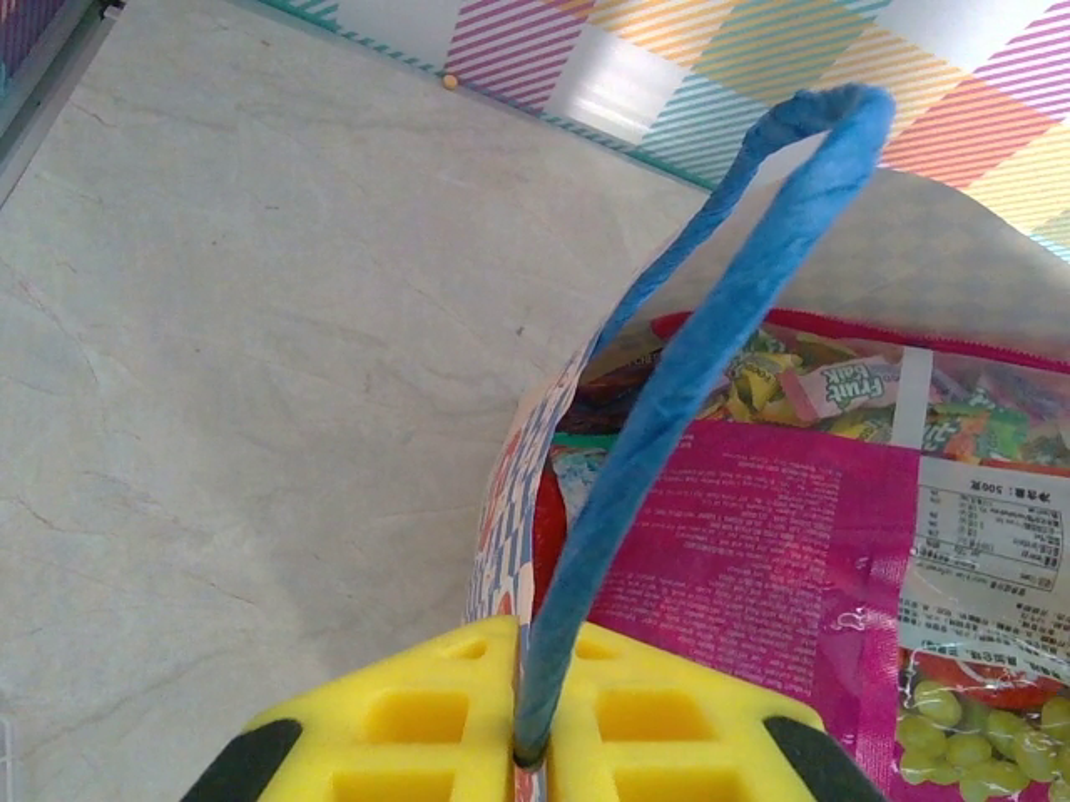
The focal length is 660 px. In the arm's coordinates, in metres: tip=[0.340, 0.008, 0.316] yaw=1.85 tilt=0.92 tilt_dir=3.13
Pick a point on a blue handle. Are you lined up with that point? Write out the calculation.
Blue handle: pixel (856, 112)
Where the gripper would land if lowered vertically: (333, 678)
Gap right in the picture ≈ 0.002 m
Gap up in the picture ≈ 0.035 m
Picture right, in the arm's axes = (cos(yaw), sin(yaw)) = (cos(1.85), sin(1.85)) = (-0.276, 0.961)
Picture up, in the arm's axes = (-sin(yaw), cos(yaw)) = (-0.961, -0.276)
Move = gap right × picture right + gap up × picture up = 0.002 × (-0.276, 0.961) + 0.035 × (-0.961, -0.276) = (-0.034, -0.008) m
Target = tip + move = (0.340, 0.008) + (-0.034, -0.008) = (0.306, 0.000) m
Distance to move = √((-0.034)² + (-0.008)²) = 0.035 m
Lined up (within 0.02 m)? 0.035 ≥ 0.02, so no
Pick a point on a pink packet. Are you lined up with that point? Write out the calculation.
Pink packet: pixel (830, 391)
Where the gripper would land if lowered vertically: (333, 678)
Gap right in the picture ≈ 0.149 m
Gap up in the picture ≈ 0.096 m
Picture right, in the arm's axes = (cos(yaw), sin(yaw)) = (cos(1.85), sin(1.85)) = (-0.276, 0.961)
Picture up, in the arm's axes = (-sin(yaw), cos(yaw)) = (-0.961, -0.276)
Move = gap right × picture right + gap up × picture up = 0.149 × (-0.276, 0.961) + 0.096 × (-0.961, -0.276) = (-0.133, 0.117) m
Target = tip + move = (0.340, 0.008) + (-0.133, 0.117) = (0.207, 0.125) m
Distance to move = √((-0.133)² + 0.117²) = 0.177 m
Lined up (within 0.02 m)? 0.177 ≥ 0.02, so no
